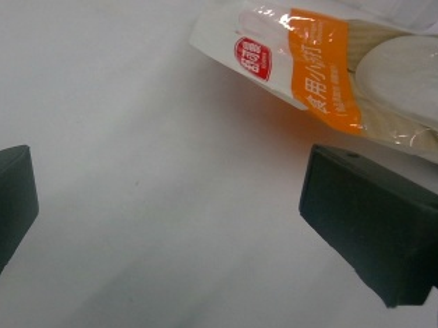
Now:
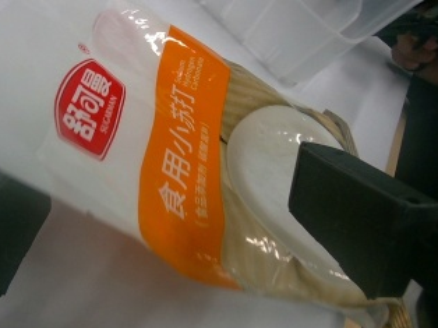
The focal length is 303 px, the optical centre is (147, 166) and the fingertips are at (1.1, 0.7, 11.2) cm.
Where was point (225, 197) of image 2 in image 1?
[358, 101]
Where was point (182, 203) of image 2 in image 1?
[323, 106]
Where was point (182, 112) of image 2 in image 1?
[312, 58]
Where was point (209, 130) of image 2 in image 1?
[337, 66]
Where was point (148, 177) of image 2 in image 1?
[297, 92]
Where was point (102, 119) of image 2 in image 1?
[261, 63]
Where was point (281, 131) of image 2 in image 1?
[407, 55]
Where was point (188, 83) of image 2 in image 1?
[313, 41]
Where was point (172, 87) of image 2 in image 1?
[301, 45]
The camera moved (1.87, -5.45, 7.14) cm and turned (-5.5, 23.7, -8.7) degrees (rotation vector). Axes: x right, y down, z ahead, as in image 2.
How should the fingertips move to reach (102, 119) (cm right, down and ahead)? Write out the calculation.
In image 1: (261, 63)
Lens distortion: small
Corrected for the turn = (261, 63) rotated by (5.5, -23.7, 8.7) degrees = (148, 47)
Shift in y = 47 − 119 = -72 px
Pixels from centre = 47 − 166 = -119 px
Depth = (focal length × move down − pixels from centre × move ahead) / shift = (303 × (-5.45) − (-119) × 7.14) / (-72) = (-1651.35 − (-849.66)) / (-72) = -801.69 / (-72) = 11.1 cm
Right of the camera = (x − centre x) × depth / focal length = (102 − 147) × 11.1 / 303 = -1.6 cm
Down from the camera = (y − centre y) × depth / focal length = (119 − 166) × 11.1 / 303 = -1.7 cm
Offset = (right, down, depth) − fingertips = (-1.6, -1.7, 11.1) − (1.1, 0.7, 11.2) = (-2.7, -2.4, -0.1) cm
Between the fingers? no
